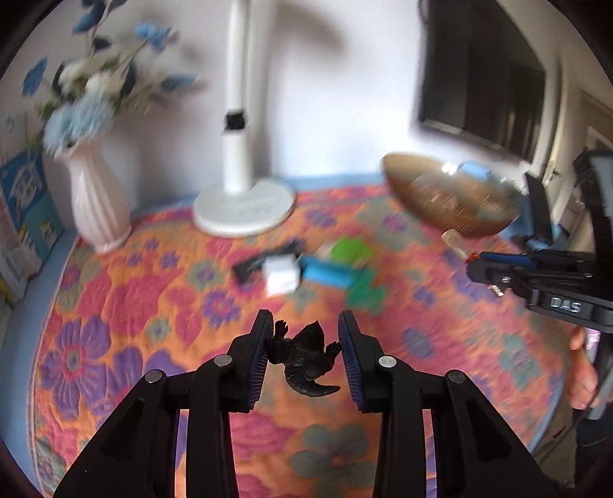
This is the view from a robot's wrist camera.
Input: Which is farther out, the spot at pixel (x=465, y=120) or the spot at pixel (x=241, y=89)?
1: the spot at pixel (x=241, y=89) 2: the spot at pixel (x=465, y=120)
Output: 2: the spot at pixel (x=465, y=120)
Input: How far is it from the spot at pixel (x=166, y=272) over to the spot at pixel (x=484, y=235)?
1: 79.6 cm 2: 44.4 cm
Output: 2: 44.4 cm
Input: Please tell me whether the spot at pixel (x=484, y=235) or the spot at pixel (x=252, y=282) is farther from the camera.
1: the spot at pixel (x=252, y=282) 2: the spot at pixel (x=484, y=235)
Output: 2: the spot at pixel (x=484, y=235)
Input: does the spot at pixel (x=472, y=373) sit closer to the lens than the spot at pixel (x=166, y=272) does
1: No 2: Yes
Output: 2: Yes
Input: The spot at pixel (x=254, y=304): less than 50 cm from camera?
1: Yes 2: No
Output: 1: Yes
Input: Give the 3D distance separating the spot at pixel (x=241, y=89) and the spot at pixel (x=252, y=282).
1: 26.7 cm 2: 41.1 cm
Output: 1: 26.7 cm
